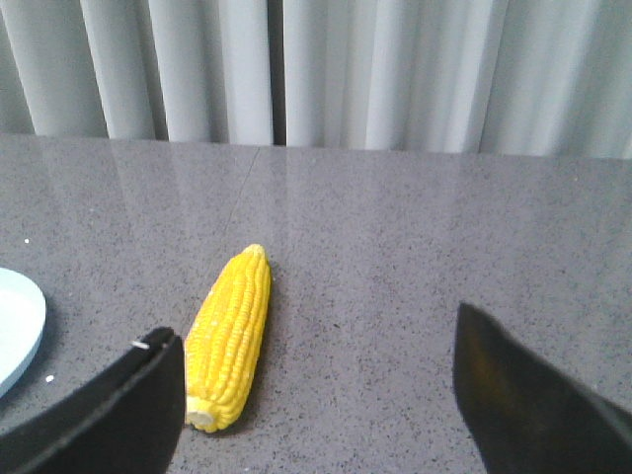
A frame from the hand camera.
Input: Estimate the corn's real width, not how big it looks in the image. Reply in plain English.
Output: The width of the corn is 0.051 m.
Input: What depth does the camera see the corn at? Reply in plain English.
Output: Measured from the camera, the corn is 0.328 m away.
